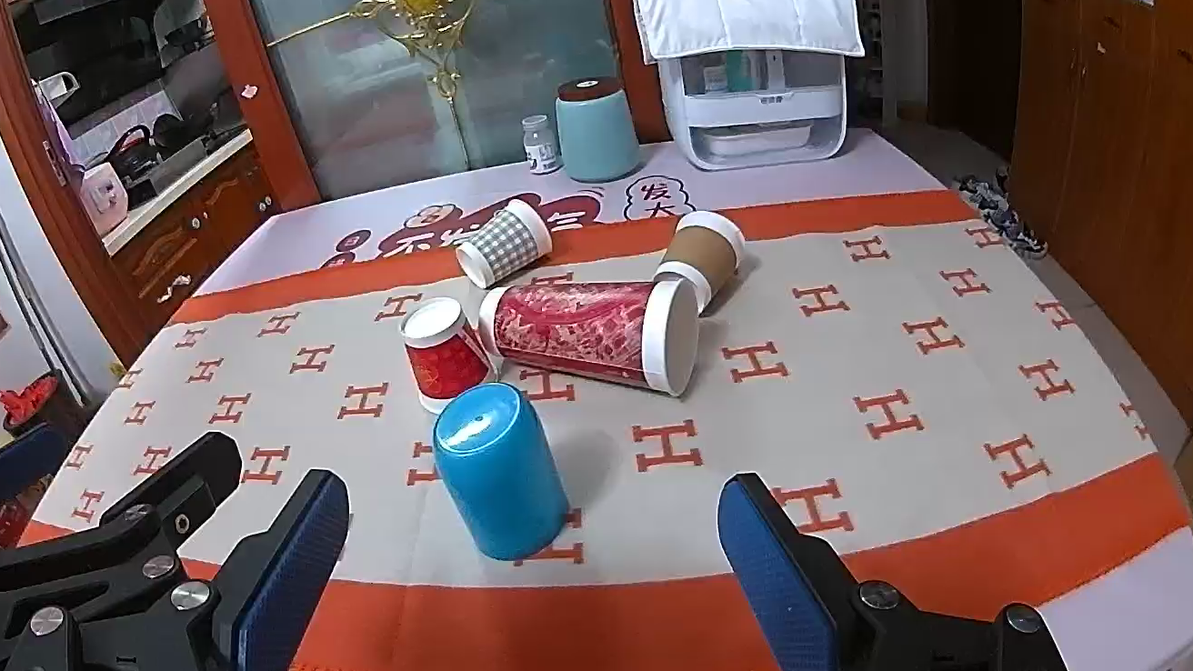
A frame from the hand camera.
Query: If the brown cup near [707, 249] is towed to the left on screen, is it being pulled toward the blue cup near [490, 450]?
A) yes B) no
Result: A
Query: In a horizontally flipped copy of this image, which side of the blue cup near [490, 450] would the brown cup near [707, 249] be on, right or left?
A) left B) right
Result: A
Query: If a gripper carried one of them right in front of its camera, which would leave more of the scene visible, the cloth near [702, 3] or the blue cup near [490, 450]?
A) the cloth B) the blue cup
Result: B
